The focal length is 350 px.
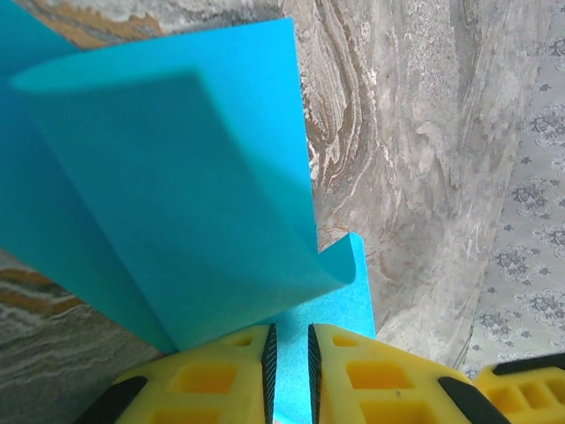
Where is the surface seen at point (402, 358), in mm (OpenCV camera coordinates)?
(23, 29, 70)

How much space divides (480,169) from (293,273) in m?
0.29

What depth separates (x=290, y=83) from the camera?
0.265 ft

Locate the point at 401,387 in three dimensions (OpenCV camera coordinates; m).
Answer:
(0.021, 0.032, 0.063)

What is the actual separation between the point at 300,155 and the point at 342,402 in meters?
0.06

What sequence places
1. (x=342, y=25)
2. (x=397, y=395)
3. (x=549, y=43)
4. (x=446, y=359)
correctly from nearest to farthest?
1. (x=397, y=395)
2. (x=342, y=25)
3. (x=446, y=359)
4. (x=549, y=43)

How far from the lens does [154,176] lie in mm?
60

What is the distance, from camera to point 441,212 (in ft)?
0.78

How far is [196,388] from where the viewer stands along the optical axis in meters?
0.07

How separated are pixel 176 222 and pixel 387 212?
11.3 centimetres

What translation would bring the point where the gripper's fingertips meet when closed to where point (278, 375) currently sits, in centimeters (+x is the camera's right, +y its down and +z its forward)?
(-0.4, 1.5, 1.2)

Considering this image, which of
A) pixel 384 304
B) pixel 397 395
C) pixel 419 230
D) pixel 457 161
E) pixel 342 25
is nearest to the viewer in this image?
pixel 397 395

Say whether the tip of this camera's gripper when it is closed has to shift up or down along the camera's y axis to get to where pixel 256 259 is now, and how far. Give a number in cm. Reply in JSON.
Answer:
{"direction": "up", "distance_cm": 2.4}

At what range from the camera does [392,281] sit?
18.6cm

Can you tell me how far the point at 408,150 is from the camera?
0.524ft

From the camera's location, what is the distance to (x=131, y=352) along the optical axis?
0.219 ft

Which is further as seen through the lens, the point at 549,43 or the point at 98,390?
the point at 549,43

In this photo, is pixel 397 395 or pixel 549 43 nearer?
pixel 397 395

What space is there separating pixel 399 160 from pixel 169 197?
0.12 metres

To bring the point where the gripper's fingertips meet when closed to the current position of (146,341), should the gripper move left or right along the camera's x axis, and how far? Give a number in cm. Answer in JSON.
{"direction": "left", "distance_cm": 2.9}

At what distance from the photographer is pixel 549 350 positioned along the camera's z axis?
1.843 ft

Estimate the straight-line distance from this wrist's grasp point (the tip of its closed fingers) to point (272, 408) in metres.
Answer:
0.02

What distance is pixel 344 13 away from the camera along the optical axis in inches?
3.79

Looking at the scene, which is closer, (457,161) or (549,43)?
(457,161)

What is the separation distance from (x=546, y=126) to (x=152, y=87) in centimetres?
67.3

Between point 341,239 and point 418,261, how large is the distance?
4.54 inches

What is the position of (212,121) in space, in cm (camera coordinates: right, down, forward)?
(-1.4, -1.7, 6.6)
